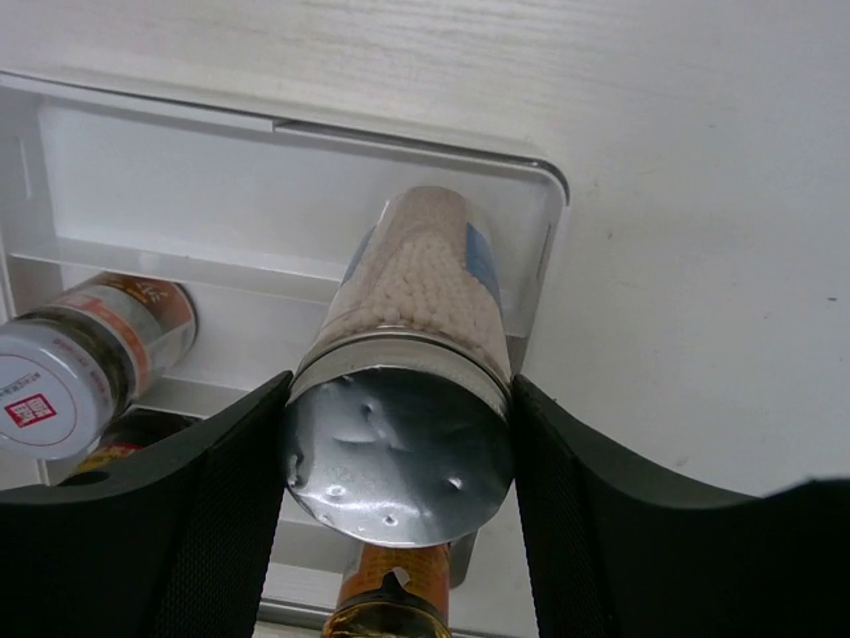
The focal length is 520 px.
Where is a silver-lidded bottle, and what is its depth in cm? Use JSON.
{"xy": [396, 441], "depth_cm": 10.9}
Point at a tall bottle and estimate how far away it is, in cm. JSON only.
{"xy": [393, 592], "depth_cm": 24.7}
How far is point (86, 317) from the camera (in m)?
0.228
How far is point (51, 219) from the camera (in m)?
0.278
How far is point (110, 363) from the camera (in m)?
0.225
